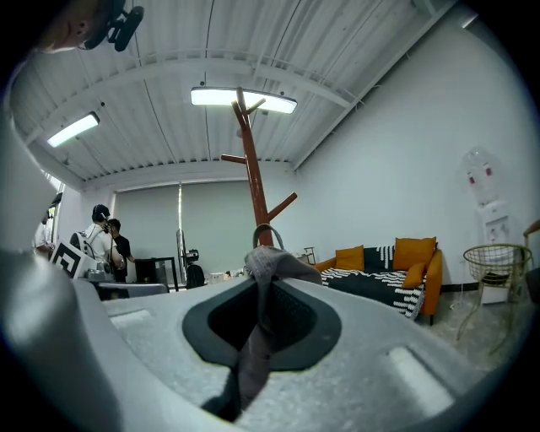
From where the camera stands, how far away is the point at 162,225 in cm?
213.2

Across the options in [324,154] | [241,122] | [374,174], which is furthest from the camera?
[324,154]

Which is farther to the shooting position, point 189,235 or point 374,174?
point 189,235

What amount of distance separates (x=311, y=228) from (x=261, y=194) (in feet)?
8.531

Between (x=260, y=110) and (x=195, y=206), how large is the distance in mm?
2138

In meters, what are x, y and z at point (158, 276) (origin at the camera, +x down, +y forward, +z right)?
(0.947, 1.465, -1.714)

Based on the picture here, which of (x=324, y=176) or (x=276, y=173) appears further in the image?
(x=276, y=173)

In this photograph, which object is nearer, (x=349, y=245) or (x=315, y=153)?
(x=349, y=245)

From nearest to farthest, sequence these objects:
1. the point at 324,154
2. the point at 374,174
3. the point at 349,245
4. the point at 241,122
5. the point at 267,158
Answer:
the point at 241,122 → the point at 374,174 → the point at 349,245 → the point at 324,154 → the point at 267,158

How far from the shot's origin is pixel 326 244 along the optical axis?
2325 millimetres

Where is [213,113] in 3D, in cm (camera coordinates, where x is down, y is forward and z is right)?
(-143.3, 144.1, -79.6)

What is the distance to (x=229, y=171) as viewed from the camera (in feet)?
8.483

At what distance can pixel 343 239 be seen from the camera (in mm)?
1969

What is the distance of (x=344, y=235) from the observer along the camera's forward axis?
195.8 cm

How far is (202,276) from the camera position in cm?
206.4

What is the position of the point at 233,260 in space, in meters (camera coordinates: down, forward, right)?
(0.913, 2.409, -0.734)

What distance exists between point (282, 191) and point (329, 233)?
52.39 inches

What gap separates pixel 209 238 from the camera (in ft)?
7.795

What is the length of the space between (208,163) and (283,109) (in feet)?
6.258

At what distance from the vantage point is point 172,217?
87.90 inches

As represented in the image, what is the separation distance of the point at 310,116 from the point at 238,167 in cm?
173.8

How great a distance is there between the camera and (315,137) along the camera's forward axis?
2156 millimetres

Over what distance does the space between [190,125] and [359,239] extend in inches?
122.04
